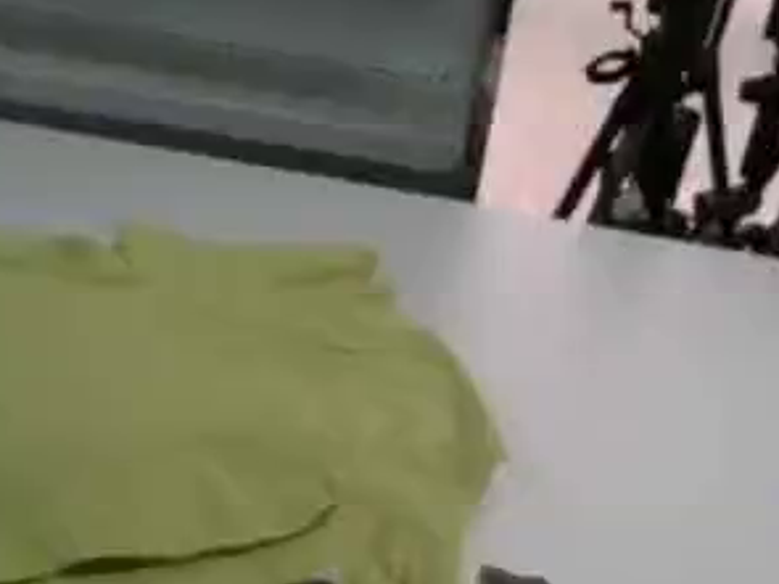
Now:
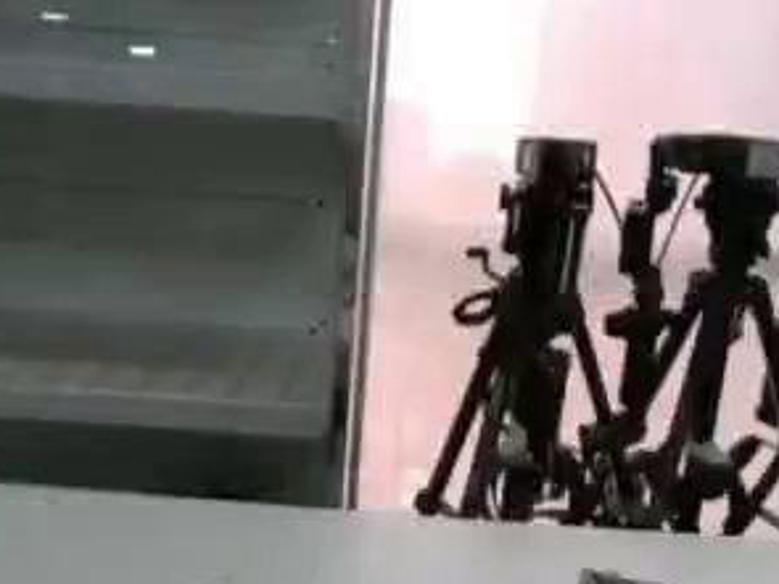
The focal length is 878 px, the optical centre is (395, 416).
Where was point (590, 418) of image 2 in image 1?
[707, 186]
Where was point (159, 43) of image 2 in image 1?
out of view
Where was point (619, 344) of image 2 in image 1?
[749, 112]
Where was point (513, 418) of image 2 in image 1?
[632, 181]
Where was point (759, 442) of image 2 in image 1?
out of view
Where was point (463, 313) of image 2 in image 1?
[596, 71]
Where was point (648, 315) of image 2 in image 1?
out of view
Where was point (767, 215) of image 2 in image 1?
out of view
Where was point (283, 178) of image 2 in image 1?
out of view
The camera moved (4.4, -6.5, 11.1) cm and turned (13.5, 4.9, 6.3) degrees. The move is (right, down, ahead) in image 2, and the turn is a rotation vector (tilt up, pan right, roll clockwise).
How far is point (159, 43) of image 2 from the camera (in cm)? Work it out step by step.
Same point in image 1: out of view, so can't triangulate
Estimated depth ≈ 129.0 cm
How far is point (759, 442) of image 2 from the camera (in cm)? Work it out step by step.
Same point in image 1: out of view, so can't triangulate
Estimated depth ≈ 131.0 cm
